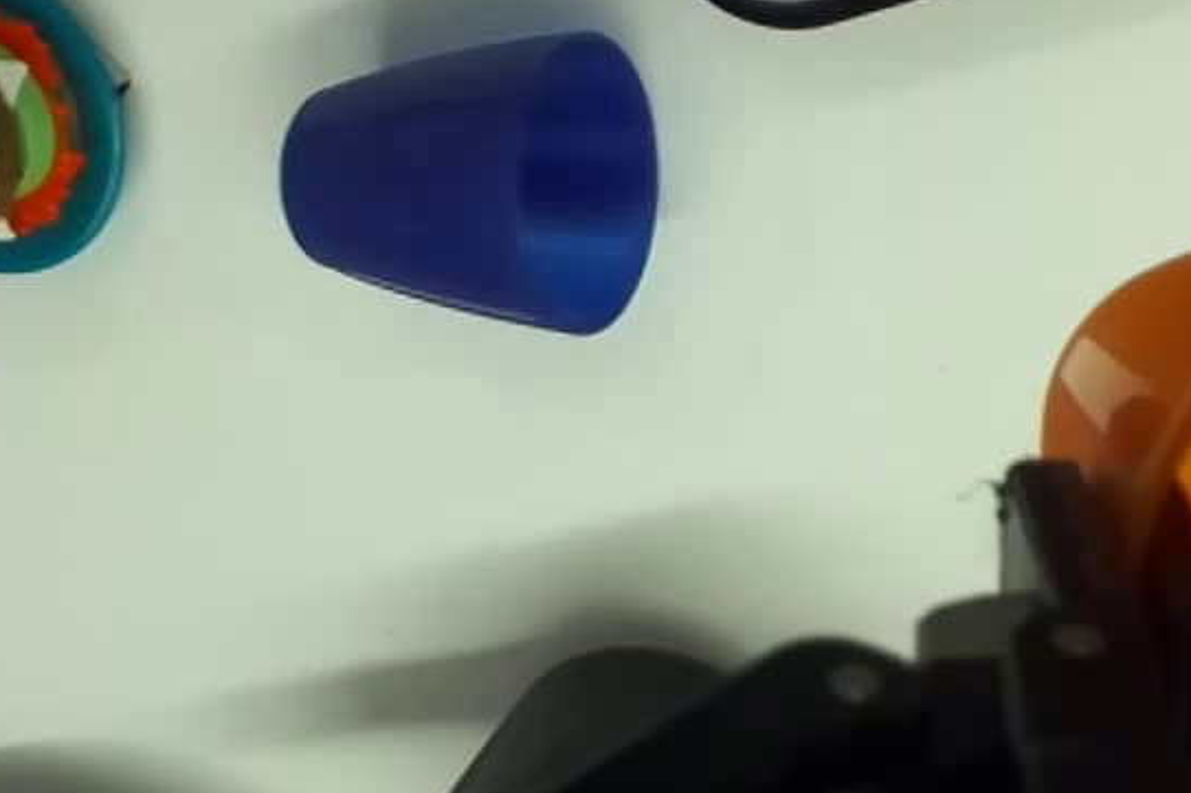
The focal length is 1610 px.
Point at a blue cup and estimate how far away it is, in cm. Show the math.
Pixel: (473, 170)
Edge pixels: (285, 214), (655, 176)
Span in pixels = √((655 − 285)² + (214 − 176)²) = 372 px
Real span ≈ 9.8 cm
Depth = focal length × real span ÷ span in pixels = 1610 × 9.8 ÷ 372 = 42.4 cm
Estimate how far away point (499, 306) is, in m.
0.410
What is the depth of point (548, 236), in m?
0.431
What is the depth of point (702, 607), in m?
0.509
